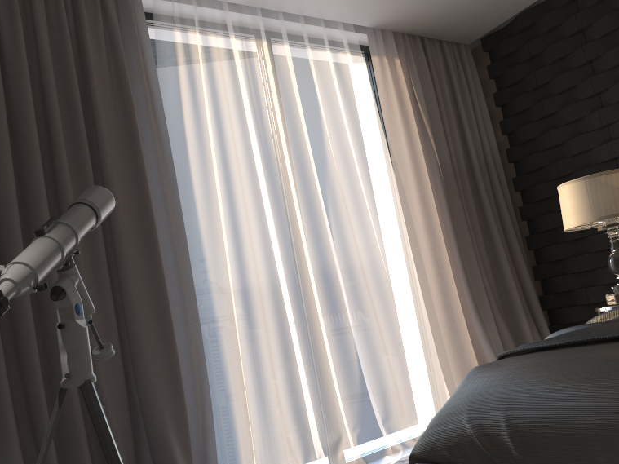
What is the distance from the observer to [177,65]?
3.50 metres

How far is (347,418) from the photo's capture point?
374cm

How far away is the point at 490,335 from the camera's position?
427 centimetres

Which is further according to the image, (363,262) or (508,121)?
(508,121)

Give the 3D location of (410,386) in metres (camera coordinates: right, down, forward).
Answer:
(0.56, 0.85, 3.98)

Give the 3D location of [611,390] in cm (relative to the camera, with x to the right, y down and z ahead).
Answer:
(68, 36, 160)

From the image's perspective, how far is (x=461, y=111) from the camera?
15.3 ft

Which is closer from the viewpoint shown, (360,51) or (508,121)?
(360,51)

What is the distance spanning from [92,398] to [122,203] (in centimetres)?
106

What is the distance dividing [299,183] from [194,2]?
106 centimetres

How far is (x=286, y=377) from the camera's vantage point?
3.51 meters

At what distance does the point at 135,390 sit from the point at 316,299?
102 cm

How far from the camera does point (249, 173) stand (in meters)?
3.62

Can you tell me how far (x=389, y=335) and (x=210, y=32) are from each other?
188 centimetres

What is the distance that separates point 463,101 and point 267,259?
6.67 ft

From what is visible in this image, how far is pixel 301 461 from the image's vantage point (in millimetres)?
3506

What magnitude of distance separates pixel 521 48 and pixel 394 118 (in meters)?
1.02

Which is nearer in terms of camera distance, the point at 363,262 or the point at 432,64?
the point at 363,262

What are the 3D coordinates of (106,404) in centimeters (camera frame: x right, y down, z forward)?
(-76, 65, 280)

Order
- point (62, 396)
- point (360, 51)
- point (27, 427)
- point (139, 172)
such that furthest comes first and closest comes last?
1. point (360, 51)
2. point (139, 172)
3. point (27, 427)
4. point (62, 396)

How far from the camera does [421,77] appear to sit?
4.55m

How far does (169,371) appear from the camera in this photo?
299 cm

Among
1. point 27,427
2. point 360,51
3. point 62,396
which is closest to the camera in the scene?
point 62,396
